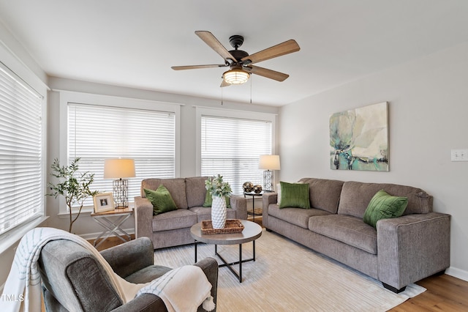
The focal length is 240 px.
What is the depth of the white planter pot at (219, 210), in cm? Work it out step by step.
Edges: (218, 196), (218, 229)
Actual size ~ 36.0 cm
Apparent size = 229 - 196 = 33 px
Depth = focal length * actual size / apparent size = 240 * 36.0 / 33 = 261.8 cm
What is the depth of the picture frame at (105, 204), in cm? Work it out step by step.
Edges: (93, 202), (114, 202)
Actual size ~ 29.4 cm
Apparent size = 114 - 93 = 21 px
Depth = focal length * actual size / apparent size = 240 * 29.4 / 21 = 336.0 cm
